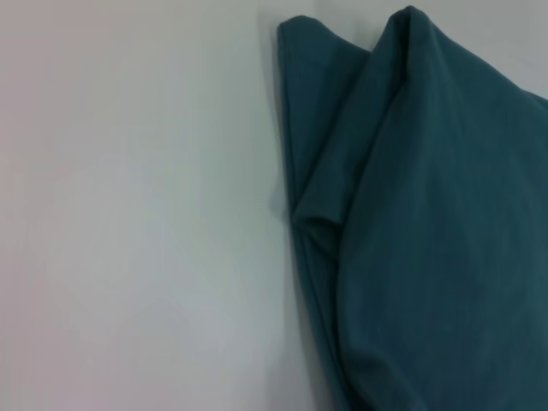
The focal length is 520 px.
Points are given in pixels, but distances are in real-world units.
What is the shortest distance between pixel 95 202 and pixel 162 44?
0.082 meters

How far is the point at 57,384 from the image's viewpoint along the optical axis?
162 millimetres

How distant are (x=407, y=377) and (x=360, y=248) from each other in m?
0.056

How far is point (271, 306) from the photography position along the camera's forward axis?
21.0cm

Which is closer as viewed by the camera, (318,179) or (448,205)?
(318,179)

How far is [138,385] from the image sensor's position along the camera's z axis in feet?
0.568

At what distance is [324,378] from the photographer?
21.2cm

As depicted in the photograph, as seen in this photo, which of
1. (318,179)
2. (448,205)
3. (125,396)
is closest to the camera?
(125,396)

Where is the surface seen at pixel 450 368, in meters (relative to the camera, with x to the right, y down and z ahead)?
(0.081, 0.071, 0.233)

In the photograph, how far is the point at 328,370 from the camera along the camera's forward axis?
0.680ft

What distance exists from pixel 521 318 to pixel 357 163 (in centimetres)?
11.9

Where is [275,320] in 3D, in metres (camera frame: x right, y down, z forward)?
(0.003, 0.045, 0.209)

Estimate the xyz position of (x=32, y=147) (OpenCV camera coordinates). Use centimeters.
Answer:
(-8.2, -2.1, 18.3)

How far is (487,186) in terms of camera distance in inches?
11.69

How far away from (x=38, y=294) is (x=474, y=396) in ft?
0.613

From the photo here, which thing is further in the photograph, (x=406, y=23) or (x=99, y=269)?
(x=406, y=23)

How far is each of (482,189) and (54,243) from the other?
22.5 centimetres

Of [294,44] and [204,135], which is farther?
[294,44]

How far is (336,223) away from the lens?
0.763 ft

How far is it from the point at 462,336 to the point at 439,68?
0.457 ft

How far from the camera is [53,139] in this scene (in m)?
0.188

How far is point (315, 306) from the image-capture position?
0.711 ft

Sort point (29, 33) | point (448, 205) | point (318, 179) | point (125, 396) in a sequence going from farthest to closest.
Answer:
point (448, 205)
point (318, 179)
point (29, 33)
point (125, 396)
